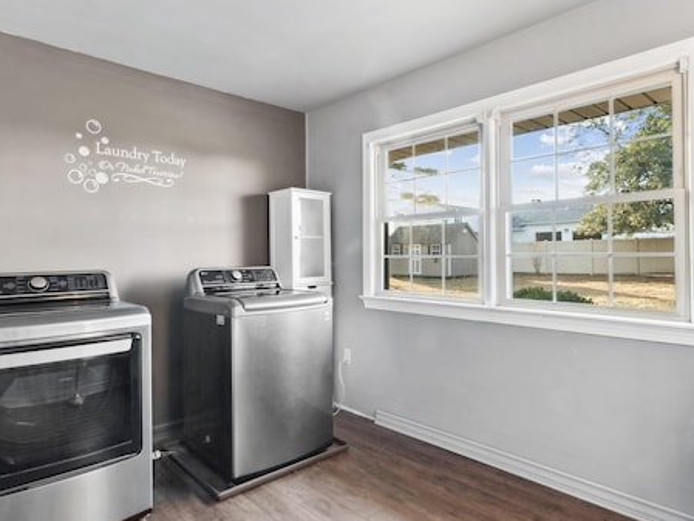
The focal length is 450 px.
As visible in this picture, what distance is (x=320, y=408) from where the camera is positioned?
2733 mm

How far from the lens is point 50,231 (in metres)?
2.60

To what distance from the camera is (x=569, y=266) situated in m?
2.43

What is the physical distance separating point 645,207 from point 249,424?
7.36 feet

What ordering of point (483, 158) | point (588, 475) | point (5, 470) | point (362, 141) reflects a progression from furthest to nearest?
1. point (362, 141)
2. point (483, 158)
3. point (588, 475)
4. point (5, 470)

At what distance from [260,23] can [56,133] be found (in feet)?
4.43

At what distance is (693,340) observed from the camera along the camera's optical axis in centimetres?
194

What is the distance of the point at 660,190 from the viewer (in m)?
2.08

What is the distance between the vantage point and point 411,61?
2882 millimetres

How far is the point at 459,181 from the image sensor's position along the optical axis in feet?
9.57

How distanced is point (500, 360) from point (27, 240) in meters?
2.75

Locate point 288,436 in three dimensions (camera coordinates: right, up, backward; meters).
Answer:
(-0.33, -1.00, -2.57)

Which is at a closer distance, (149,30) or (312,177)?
(149,30)

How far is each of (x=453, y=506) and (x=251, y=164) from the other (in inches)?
104

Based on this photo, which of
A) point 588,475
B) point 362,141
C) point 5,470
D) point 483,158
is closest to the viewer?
point 5,470

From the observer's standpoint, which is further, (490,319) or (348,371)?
(348,371)

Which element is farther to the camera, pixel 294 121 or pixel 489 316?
pixel 294 121

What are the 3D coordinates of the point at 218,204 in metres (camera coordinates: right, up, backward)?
(-0.94, 0.41, -3.32)

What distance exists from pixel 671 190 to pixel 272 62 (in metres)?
2.28

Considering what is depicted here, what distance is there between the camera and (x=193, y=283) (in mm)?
2793

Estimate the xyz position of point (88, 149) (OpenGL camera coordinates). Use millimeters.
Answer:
(-1559, 671, -2740)

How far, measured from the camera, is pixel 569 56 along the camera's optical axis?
7.64ft

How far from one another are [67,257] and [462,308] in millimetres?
2366
